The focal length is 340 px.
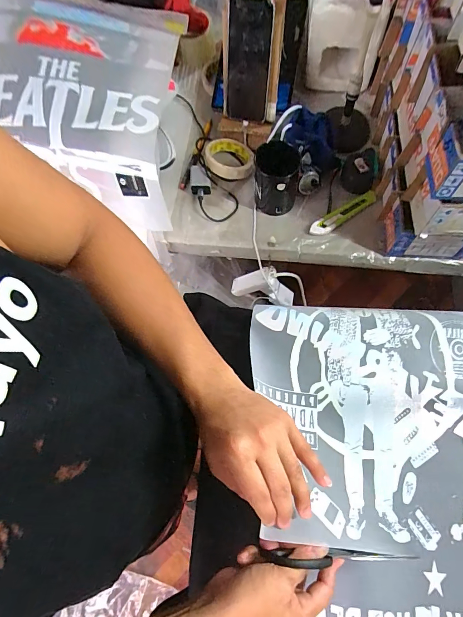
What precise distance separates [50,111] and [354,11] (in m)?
0.574

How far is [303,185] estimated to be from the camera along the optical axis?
2.309 feet

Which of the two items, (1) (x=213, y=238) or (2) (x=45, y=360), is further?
(1) (x=213, y=238)

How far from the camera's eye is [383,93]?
2.440ft

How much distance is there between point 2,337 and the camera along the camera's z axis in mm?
198

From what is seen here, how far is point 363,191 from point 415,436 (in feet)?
1.627

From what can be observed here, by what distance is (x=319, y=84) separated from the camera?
82.6 centimetres

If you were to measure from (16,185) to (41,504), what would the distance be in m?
0.215

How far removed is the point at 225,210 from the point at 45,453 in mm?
592

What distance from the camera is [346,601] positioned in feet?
1.008

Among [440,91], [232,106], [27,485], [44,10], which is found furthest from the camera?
[232,106]

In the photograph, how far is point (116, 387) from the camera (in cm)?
28.4

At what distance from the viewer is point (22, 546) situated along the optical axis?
20.2 cm

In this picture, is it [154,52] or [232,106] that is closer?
[154,52]

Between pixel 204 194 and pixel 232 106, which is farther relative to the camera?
pixel 232 106

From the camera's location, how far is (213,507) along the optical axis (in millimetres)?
425

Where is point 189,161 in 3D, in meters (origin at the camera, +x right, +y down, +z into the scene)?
(-0.079, -0.296, 0.781)

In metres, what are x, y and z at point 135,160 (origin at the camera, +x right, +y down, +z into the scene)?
(-0.147, -0.226, 0.608)

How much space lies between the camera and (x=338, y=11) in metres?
0.704

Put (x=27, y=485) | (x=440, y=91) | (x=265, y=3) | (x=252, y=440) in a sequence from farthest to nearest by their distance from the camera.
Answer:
(x=265, y=3)
(x=440, y=91)
(x=252, y=440)
(x=27, y=485)

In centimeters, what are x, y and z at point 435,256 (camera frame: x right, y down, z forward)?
(39.3, -9.5, 62.2)

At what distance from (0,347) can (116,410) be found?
10.9 cm

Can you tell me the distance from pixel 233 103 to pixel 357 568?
0.953m
